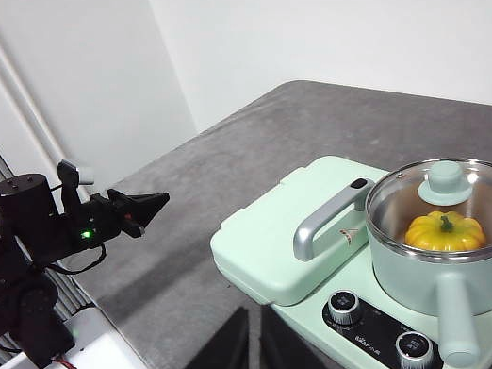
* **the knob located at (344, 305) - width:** 1.2 inches
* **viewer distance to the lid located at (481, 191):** 17.9 inches
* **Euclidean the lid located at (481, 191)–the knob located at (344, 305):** 7.5 inches
